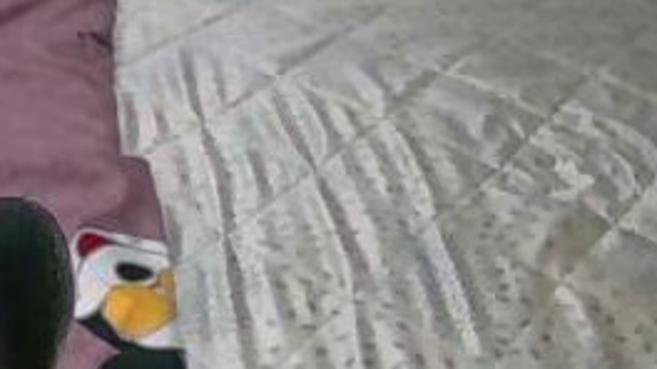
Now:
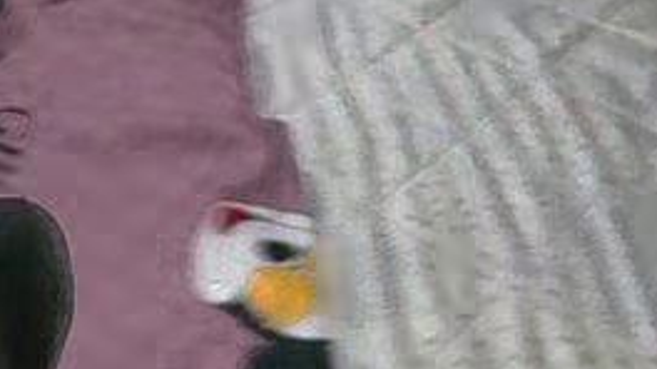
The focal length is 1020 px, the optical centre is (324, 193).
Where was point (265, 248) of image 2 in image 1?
[122, 269]
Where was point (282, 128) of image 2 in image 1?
[144, 165]
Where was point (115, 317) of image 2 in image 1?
out of view
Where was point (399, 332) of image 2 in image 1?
[246, 342]
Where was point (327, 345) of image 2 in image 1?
[178, 353]
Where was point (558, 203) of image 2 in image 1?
[396, 227]
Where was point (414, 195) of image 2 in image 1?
[265, 223]
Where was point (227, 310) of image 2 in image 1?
[84, 324]
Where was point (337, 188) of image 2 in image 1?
[194, 218]
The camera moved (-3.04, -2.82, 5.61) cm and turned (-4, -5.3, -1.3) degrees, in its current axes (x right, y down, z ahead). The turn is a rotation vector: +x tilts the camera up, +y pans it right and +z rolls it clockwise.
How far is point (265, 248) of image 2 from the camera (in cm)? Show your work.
Same point in image 1: (122, 269)
Lens distortion: small
Without the rotation = (122, 269) rotated by (4, 5.3, 1.3) degrees = (218, 194)
Disparity in y = 194 − 248 = -54 px
Pixels from centre = 194 − 193 = 1 px
Depth = (focal length × move down − pixels from centre × move ahead) ÷ disparity = (1020 × (-2.82) − 1 × 5.61) ÷ (-54) = (-2876.4 − 5.61) ÷ (-54) = -2882.01 ÷ (-54) = 53.4 cm
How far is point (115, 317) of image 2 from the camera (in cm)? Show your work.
Same point in image 1: out of view, so can't triangulate
Depth by eye ≈ 48.3 cm
